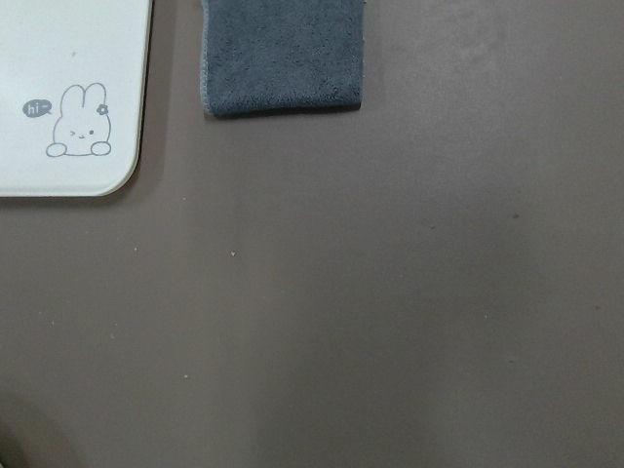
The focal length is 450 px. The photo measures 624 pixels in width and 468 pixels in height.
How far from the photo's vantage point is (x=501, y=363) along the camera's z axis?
0.293 metres

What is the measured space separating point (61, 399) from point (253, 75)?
287mm

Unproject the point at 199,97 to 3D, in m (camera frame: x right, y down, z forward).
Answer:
(-0.090, -0.107, 0.358)

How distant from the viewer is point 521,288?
0.972 feet

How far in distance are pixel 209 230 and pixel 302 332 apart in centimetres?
10.4

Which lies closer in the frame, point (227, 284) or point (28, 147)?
point (227, 284)

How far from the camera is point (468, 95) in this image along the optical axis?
319mm

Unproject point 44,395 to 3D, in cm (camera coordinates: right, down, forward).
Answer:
(-20.8, 12.6, 34.7)

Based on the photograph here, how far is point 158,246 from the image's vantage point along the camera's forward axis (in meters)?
0.347

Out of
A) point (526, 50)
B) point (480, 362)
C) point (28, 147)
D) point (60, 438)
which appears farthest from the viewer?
point (28, 147)

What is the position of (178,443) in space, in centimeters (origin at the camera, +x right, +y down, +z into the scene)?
(-9.6, 15.1, 32.3)

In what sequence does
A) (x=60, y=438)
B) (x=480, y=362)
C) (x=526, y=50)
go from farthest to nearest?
1. (x=60, y=438)
2. (x=526, y=50)
3. (x=480, y=362)

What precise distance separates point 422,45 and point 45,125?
12.33 inches

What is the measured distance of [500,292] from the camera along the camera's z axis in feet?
0.978

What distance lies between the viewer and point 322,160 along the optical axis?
33.2 cm

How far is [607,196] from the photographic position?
29.4 cm

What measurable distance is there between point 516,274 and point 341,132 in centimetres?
15.6

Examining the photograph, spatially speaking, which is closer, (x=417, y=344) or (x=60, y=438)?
(x=417, y=344)

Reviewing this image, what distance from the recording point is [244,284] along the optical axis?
1.084 ft

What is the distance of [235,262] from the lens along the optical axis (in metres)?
0.334

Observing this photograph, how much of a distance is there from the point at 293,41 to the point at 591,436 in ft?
1.100

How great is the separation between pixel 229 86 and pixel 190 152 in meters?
0.059
